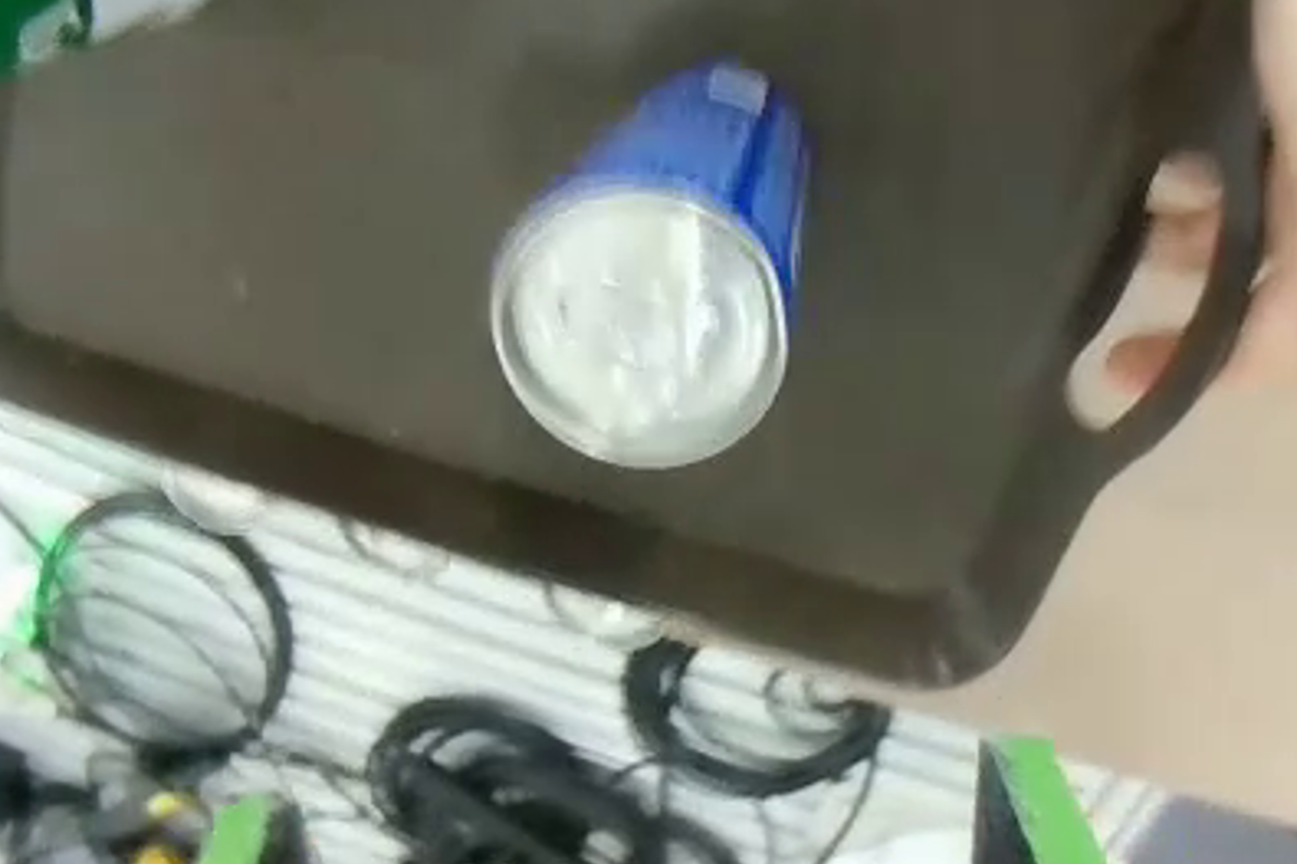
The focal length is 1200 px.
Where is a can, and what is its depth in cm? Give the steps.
Position in the image: (648, 274)
Edge pixels: (575, 171), (784, 380)
Size in the image = sqrt((784 - 575)**2 + (380 - 171)**2) = 296 px
Physical size ~ 5.1 cm
Distance = focal length * physical size / size in the image = 1200 * 5.1 / 296 = 20.7 cm
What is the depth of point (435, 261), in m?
0.343
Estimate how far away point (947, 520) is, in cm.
37.8
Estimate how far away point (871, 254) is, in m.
0.333
